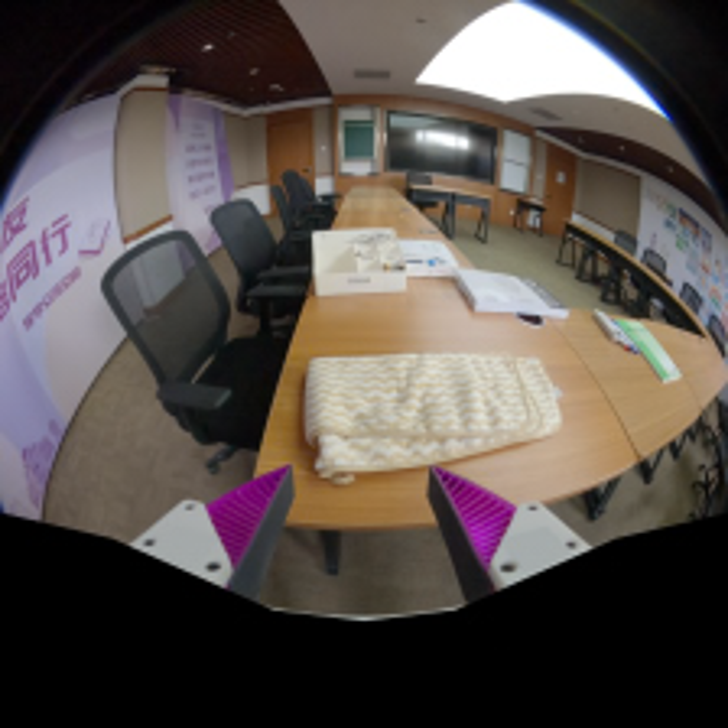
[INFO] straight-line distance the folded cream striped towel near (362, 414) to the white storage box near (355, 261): 42.4 centimeters.
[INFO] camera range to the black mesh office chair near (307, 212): 225.3 centimeters.
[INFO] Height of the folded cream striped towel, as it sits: 3.6 centimeters.
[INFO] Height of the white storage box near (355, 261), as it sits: 10.4 centimeters.
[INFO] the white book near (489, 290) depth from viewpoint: 63.2 centimeters.
